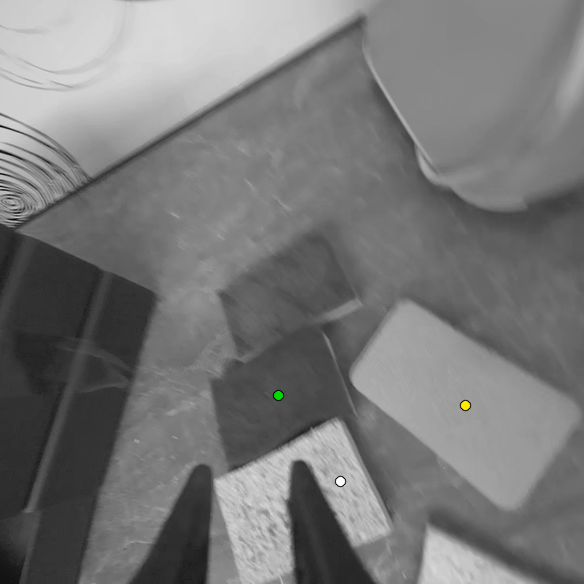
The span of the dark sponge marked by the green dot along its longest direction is 11.2 centimeters.
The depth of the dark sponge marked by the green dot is 26.2 centimeters.
